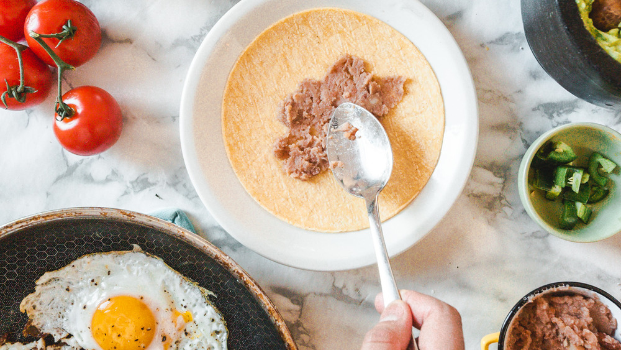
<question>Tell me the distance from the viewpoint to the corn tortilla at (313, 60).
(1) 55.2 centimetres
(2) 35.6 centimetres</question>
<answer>2</answer>
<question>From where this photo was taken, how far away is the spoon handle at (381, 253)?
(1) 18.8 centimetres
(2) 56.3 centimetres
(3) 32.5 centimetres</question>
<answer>3</answer>
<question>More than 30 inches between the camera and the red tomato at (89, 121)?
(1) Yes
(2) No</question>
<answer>2</answer>
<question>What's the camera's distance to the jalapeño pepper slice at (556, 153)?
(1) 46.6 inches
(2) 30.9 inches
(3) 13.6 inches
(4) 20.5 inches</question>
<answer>3</answer>
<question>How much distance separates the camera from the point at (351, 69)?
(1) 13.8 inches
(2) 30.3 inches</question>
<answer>1</answer>
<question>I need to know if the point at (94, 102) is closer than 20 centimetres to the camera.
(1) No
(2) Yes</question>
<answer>1</answer>
